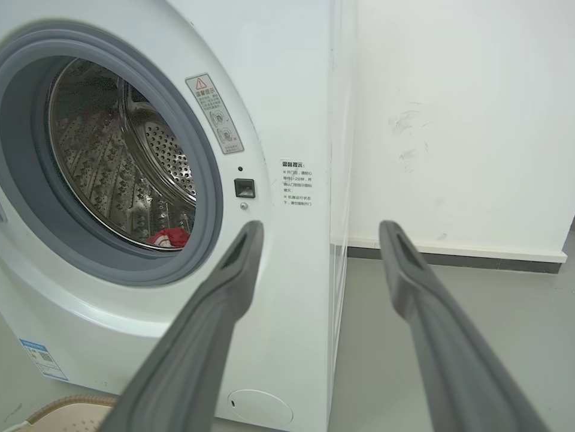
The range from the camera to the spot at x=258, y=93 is 0.27 meters.
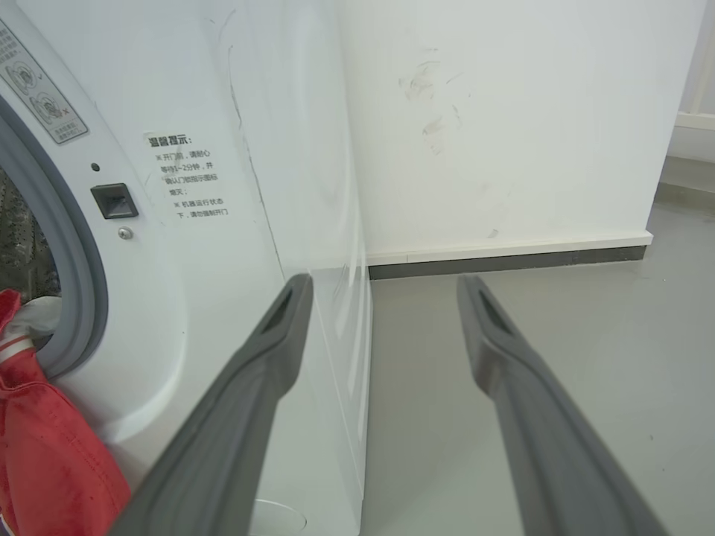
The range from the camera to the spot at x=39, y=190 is 0.23 meters.
